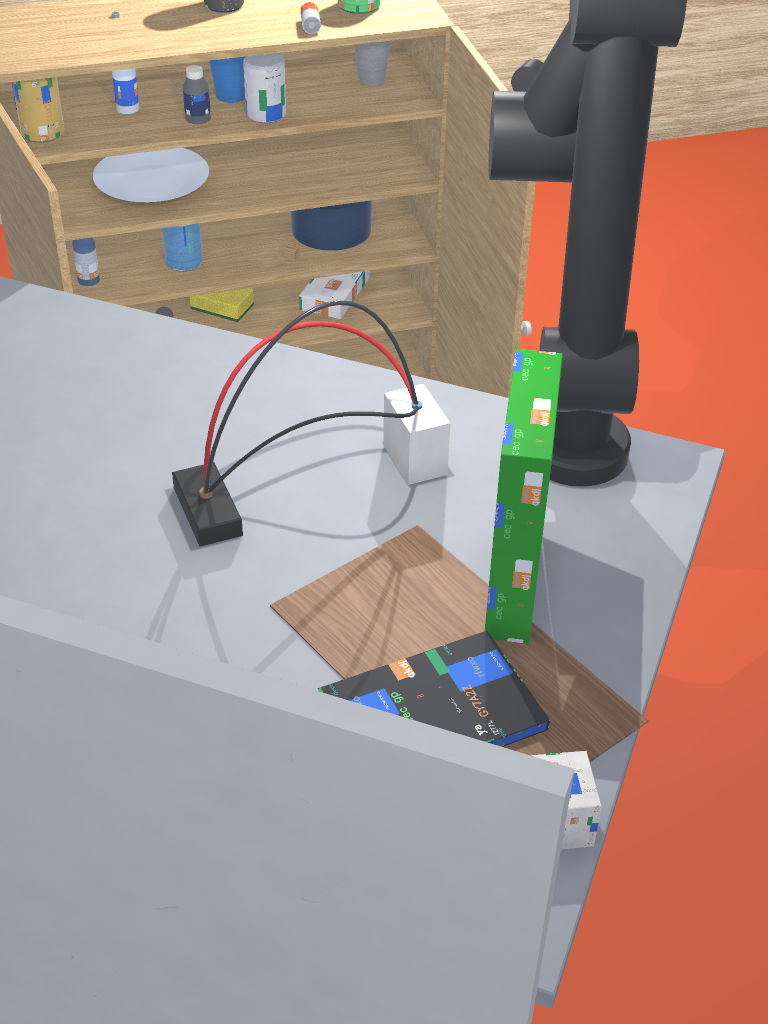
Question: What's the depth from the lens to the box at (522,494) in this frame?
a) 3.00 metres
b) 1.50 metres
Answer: b

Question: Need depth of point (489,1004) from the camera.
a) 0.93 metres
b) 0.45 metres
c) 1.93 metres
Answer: a

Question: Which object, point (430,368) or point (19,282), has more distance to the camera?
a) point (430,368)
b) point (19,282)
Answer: a

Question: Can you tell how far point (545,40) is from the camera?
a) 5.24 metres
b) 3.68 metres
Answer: b

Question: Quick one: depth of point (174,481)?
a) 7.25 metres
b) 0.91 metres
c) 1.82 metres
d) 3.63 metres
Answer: c

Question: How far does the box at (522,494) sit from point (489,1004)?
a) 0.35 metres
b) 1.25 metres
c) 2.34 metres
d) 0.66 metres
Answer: d

